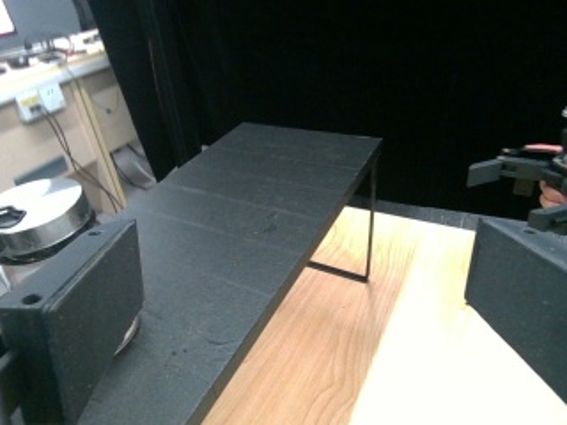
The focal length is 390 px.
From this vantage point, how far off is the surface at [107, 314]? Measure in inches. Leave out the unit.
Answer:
3.2
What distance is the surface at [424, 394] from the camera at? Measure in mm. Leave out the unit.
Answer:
465
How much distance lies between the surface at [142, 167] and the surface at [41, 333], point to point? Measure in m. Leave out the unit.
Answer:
2.372
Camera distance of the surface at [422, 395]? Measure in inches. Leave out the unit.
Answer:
18.3
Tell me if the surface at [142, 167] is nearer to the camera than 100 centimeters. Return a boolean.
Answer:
False
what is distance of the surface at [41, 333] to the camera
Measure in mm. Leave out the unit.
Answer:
62
